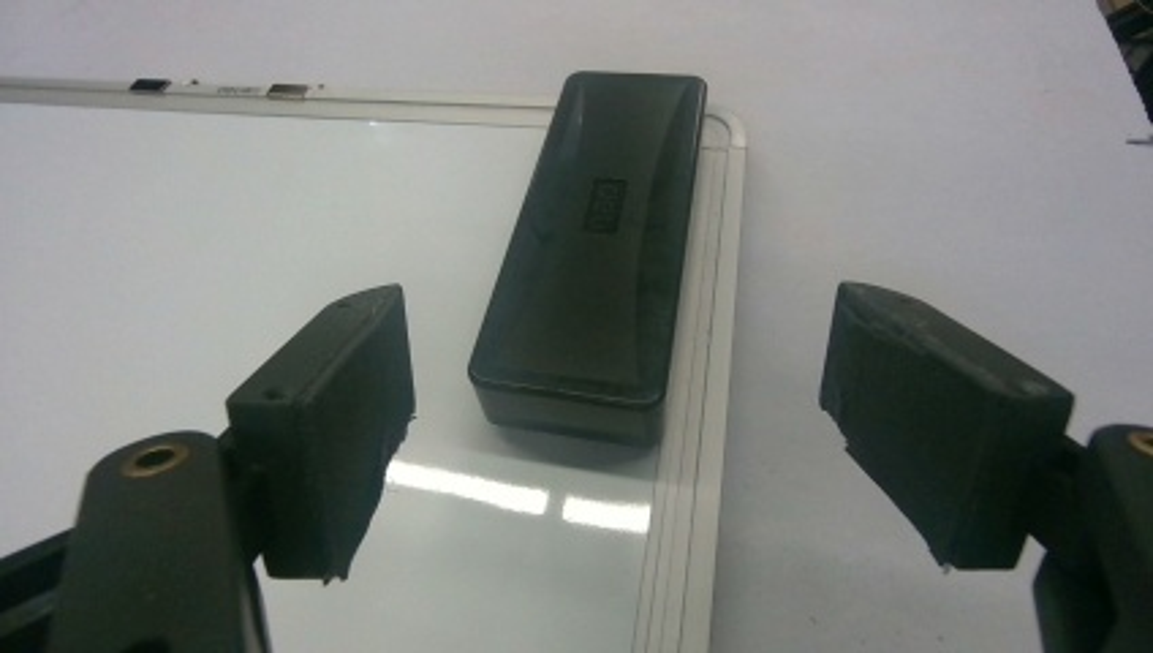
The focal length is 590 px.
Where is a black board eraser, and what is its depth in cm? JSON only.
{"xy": [569, 360], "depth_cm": 14.8}
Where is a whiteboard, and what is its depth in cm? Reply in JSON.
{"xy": [213, 205], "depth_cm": 23.4}
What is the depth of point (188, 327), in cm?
20.5
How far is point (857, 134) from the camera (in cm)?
23.1
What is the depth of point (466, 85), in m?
0.269
